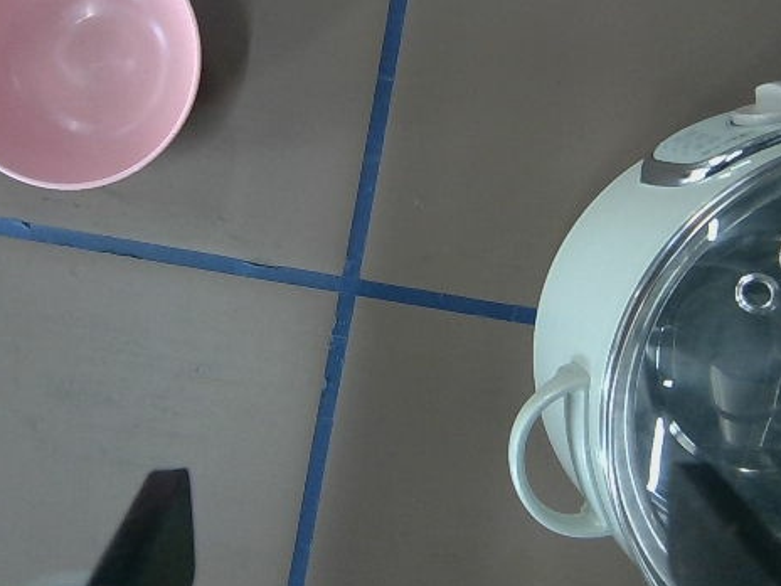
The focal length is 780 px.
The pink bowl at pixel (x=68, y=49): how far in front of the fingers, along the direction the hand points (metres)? 0.285 metres
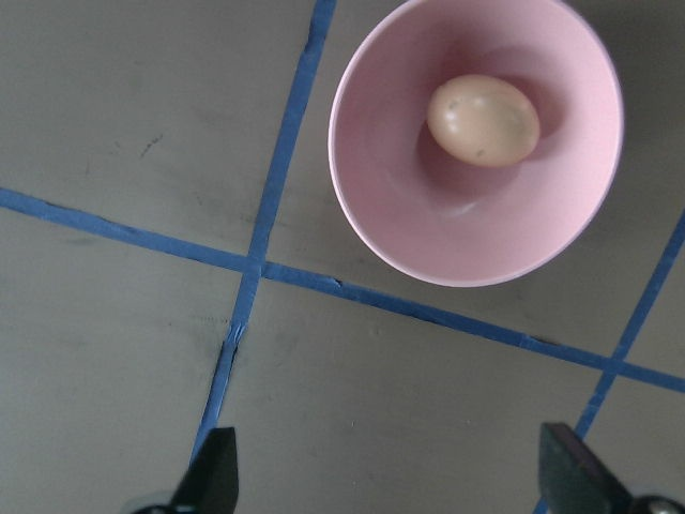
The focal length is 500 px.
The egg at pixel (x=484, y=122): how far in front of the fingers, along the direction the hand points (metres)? 0.088 metres
